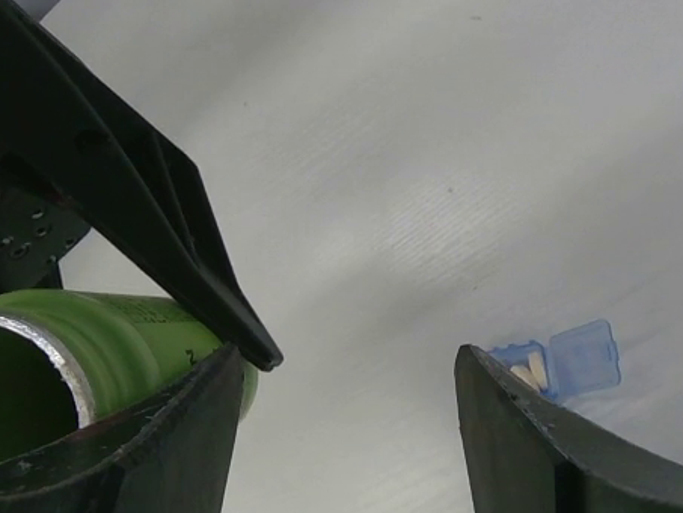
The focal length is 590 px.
1. depth of the spot at pixel (478, 89)
35.1 centimetres
2. I'm trying to figure out if the spot at pixel (463, 242) or the spot at pixel (85, 402) is closer to the camera. Which?
the spot at pixel (85, 402)
3. Please give distance of the spot at pixel (463, 242) from the spot at pixel (11, 349).
24.6 centimetres
4. Estimate how far the spot at pixel (376, 157) lies from the spot at pixel (219, 215) in the physical scene.
12.8 centimetres
5. the camera and the spot at pixel (11, 349) less than 7 centimetres apart? True or false?
false
6. Kindly provide the distance between the spot at pixel (52, 387) and the spot at pixel (85, 402).
5.0 centimetres
7. please estimate depth for the spot at pixel (52, 387)
14.3 centimetres
